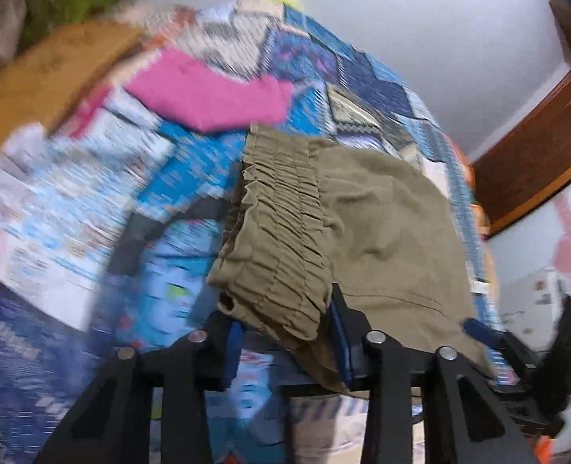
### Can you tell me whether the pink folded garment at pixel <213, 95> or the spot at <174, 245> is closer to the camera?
the spot at <174, 245>

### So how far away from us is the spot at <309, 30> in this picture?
approx. 512 millimetres

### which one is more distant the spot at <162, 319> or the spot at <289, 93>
the spot at <289, 93>

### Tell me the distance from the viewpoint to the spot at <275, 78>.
approx. 414 millimetres

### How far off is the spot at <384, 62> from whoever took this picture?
approx. 1217 millimetres

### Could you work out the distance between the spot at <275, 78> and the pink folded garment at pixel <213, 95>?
approx. 156 millimetres

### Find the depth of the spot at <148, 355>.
approx. 67 millimetres

